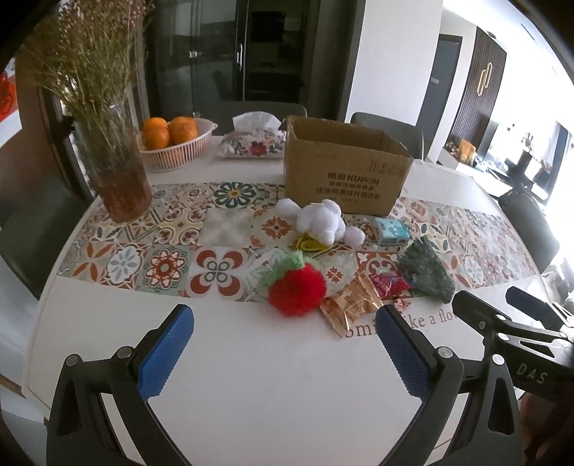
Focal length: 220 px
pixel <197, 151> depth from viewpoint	20.9 in
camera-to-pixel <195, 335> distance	10.3 in
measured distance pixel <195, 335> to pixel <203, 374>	2.2 in
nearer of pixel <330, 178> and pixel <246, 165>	Pixel <330, 178>
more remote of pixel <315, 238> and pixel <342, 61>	Pixel <342, 61>
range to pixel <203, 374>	9.0 in
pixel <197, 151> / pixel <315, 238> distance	16.7 in
